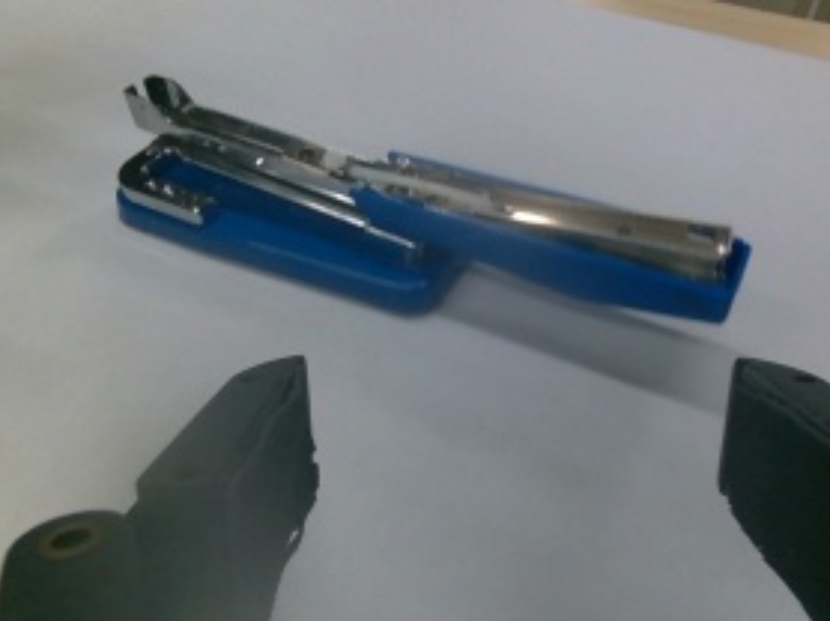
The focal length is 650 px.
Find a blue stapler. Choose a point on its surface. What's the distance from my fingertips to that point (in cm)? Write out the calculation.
Where the fingertips would meet: pixel (510, 395), depth: about 11.2 cm
Blue stapler: pixel (374, 228), depth: about 20.2 cm
Forward = object depth - fingertip depth = 20.2 - 11.2 = 9.0 cm
Right of the fingertips: about -3.5 cm
Down from the fingertips: about -4.7 cm
Distance = sqrt(forward^2 + right^2 + down^2) = sqrt(9.0^2 + (-3.5)^2 + (-4.7)^2) = 10.7 cm
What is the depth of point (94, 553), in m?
0.062
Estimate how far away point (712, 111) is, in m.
0.280
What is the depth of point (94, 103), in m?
0.299
